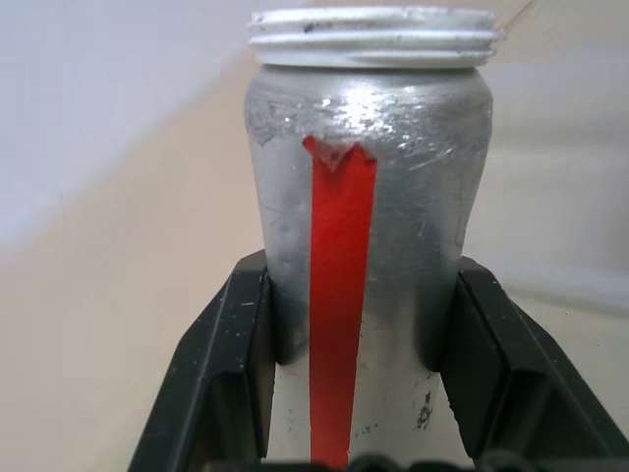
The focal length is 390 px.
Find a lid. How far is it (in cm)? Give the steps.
Position in the image: (366, 36)
Edges: (252, 37), (498, 37)
Apparent span = 498 - 252 = 246 px
True span ~ 3.8 cm
Distance = focal length * true span / apparent span = 390 * 3.8 / 246 = 6.0 cm
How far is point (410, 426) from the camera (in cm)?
8.8
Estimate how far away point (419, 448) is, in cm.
9.5
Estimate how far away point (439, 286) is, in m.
0.071
